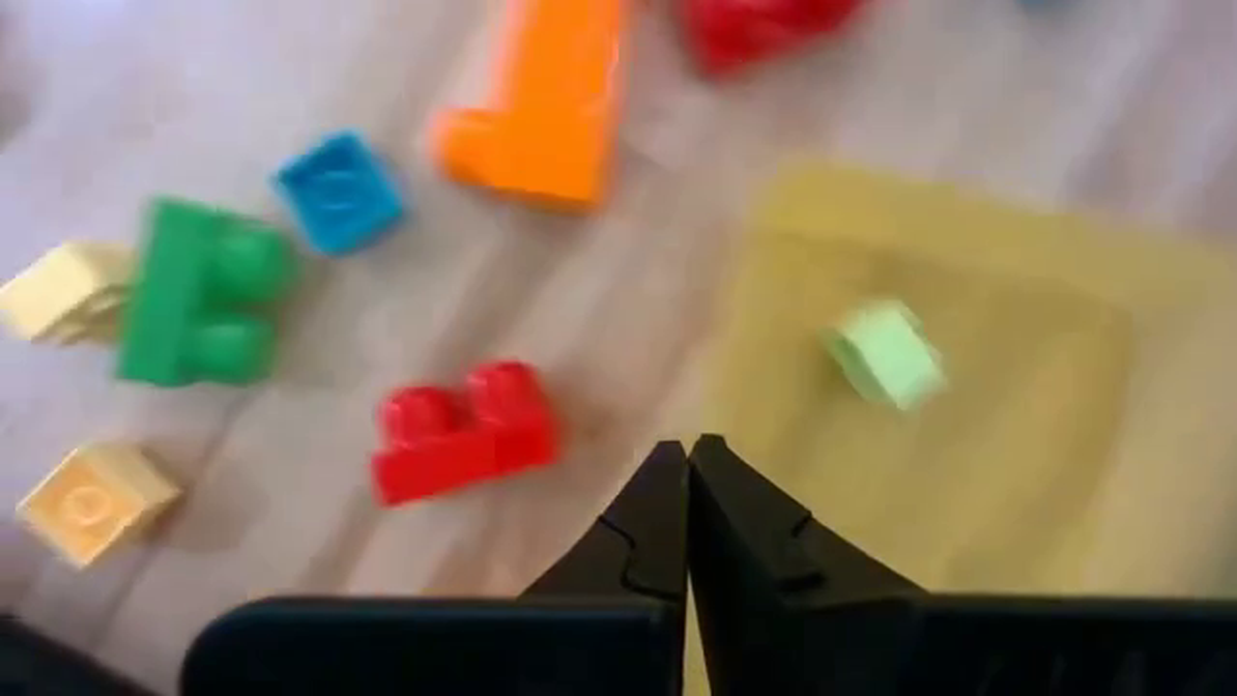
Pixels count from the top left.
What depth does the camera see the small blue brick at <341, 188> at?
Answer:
approx. 21.8 cm
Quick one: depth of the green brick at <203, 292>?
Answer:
approx. 21.4 cm
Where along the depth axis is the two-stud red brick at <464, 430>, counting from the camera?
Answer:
approx. 22.8 cm
